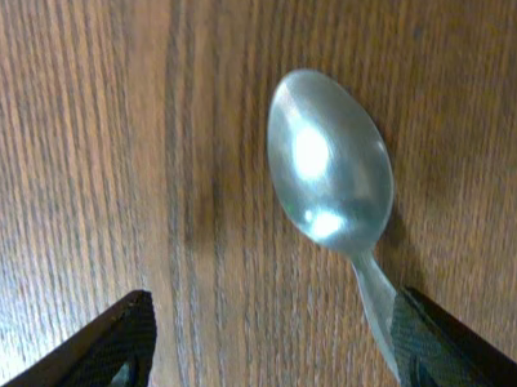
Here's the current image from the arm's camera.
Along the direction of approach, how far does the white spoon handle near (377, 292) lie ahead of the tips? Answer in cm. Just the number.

2.0

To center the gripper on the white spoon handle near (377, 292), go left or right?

right

